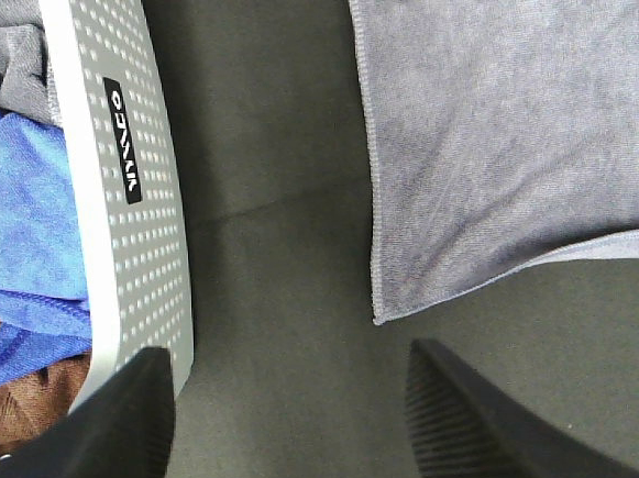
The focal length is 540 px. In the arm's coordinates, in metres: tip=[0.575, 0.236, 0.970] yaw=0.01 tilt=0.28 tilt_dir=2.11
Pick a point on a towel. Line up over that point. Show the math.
Towel: at (500, 104)
Where the gripper would land: (330, 245)
Offset right in the image ≈ 0.102 m
Offset up in the image ≈ 0.091 m
Image right, in the arm's axes = (cos(yaw), sin(yaw)) = (cos(0.01), sin(0.01)) = (1.000, 0.010)
Image up, in the arm's axes = (-sin(yaw), cos(yaw)) = (-0.010, 1.000)
Move = offset right × image right + offset up × image up = 0.102 × (1.000, 0.010) + 0.091 × (-0.010, 1.000) = (0.101, 0.092) m
Target = tip + move = (0.575, 0.236) + (0.101, 0.092) = (0.676, 0.328) m
Distance to move = √(0.101² + 0.092²) = 0.137 m
Lined up to begin with (within 0.02 m)? 0.137 ≥ 0.02, so no
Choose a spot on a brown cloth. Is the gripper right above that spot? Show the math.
Brown cloth: at (4, 417)
Where the gripper would land: (330, 245)
Offset right in the image ≈ -0.176 m
Offset up in the image ≈ -0.093 m
Image right, in the arm's axes = (cos(yaw), sin(yaw)) = (cos(0.01), sin(0.01)) = (1.000, 0.010)
Image up, in the arm's axes = (-sin(yaw), cos(yaw)) = (-0.010, 1.000)
Move = offset right × image right + offset up × image up = -0.176 × (1.000, 0.010) + (-0.093) × (-0.010, 1.000) = (-0.175, -0.095) m
Target = tip + move = (0.575, 0.236) + (-0.175, -0.095) = (0.400, 0.141) m
Distance to move = √((-0.175)² + (-0.095)²) = 0.199 m
Lined up (within 0.02 m)? 0.199 ≥ 0.02, so no
